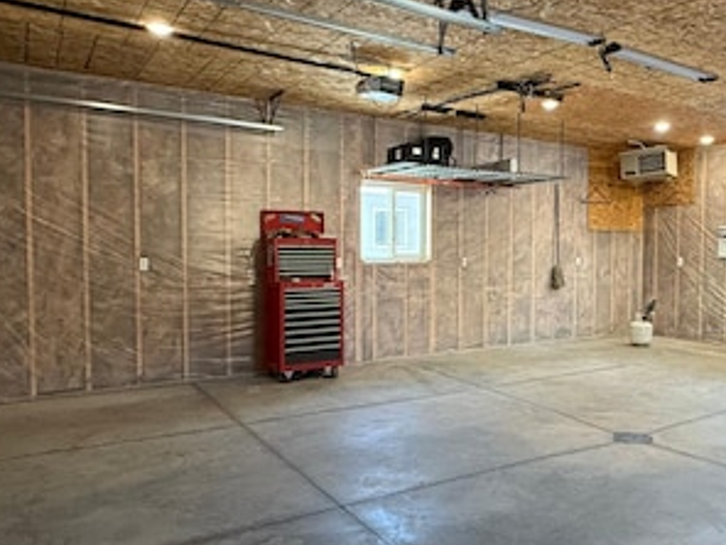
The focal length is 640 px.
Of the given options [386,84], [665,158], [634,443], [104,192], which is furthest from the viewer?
[665,158]

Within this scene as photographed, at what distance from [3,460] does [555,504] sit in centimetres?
332

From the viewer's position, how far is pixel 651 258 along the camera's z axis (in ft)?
30.1

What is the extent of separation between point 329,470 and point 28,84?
167 inches

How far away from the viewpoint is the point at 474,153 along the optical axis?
320 inches

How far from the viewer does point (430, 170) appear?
624 cm

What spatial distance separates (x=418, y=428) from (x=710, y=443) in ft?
6.62

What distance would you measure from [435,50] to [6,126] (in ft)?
12.2

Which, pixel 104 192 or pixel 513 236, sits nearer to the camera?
pixel 104 192

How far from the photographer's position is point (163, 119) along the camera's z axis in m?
6.32

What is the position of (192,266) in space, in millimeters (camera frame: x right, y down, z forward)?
(-1537, -56, 6508)

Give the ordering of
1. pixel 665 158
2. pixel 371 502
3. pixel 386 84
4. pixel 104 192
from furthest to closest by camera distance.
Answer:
pixel 665 158
pixel 104 192
pixel 386 84
pixel 371 502

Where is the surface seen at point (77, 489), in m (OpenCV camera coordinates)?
(-1.46, 1.16, 3.73)

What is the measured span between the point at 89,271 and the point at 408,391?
2991mm

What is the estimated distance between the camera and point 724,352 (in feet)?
24.5

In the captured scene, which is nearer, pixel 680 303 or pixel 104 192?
pixel 104 192

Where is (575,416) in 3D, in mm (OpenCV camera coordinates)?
(1680, 1120, 4752)

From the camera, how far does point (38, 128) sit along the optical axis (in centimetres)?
596

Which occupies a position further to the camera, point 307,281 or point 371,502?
point 307,281

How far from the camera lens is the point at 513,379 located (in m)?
6.24

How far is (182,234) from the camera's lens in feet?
21.2

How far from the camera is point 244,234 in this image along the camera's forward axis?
668 cm

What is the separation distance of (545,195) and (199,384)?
5033mm
